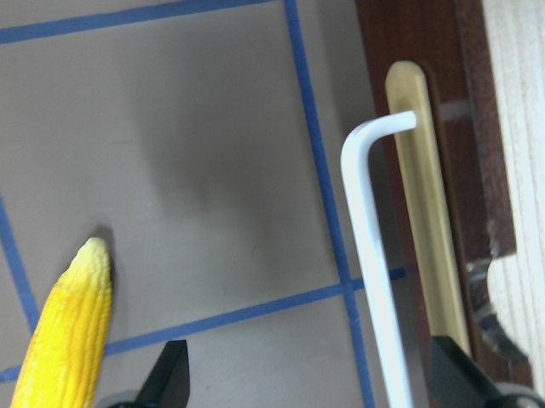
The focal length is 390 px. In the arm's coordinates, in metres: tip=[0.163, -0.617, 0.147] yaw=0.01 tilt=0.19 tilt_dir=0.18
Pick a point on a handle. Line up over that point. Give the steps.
Handle: pixel (354, 156)
Spot straight below the gripper: (255, 261)
Offset right in the picture ≈ 0.026 m
Offset up in the picture ≈ 0.078 m
Picture right, in the arm's axes = (cos(yaw), sin(yaw)) = (cos(0.01), sin(0.01)) = (1.000, 0.010)
Picture up, in the arm's axes = (-sin(yaw), cos(yaw)) = (-0.010, 1.000)
Move = offset right · picture right + offset up · picture up = 0.026 · (1.000, 0.010) + 0.078 · (-0.010, 1.000) = (0.025, 0.078) m
Target = tip + move = (0.163, -0.617) + (0.025, 0.078) = (0.188, -0.539) m
Distance to move = √(0.025² + 0.078²) = 0.082 m
Lined up to begin with (within 0.02 m)? 0.082 ≥ 0.02, so no
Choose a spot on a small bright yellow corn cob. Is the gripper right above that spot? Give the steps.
Small bright yellow corn cob: pixel (61, 365)
Spot straight below the gripper: (255, 261)
Offset right in the picture ≈ -0.138 m
Offset up in the picture ≈ -0.055 m
Picture right, in the arm's axes = (cos(yaw), sin(yaw)) = (cos(0.01), sin(0.01)) = (1.000, 0.010)
Picture up, in the arm's axes = (-sin(yaw), cos(yaw)) = (-0.010, 1.000)
Move = offset right · picture right + offset up · picture up = -0.138 · (1.000, 0.010) + (-0.055) · (-0.010, 1.000) = (-0.137, -0.056) m
Target = tip + move = (0.163, -0.617) + (-0.137, -0.056) = (0.026, -0.673) m
Distance to move = √((-0.137)² + (-0.056)²) = 0.148 m
Lined up (within 0.02 m)? 0.148 ≥ 0.02, so no
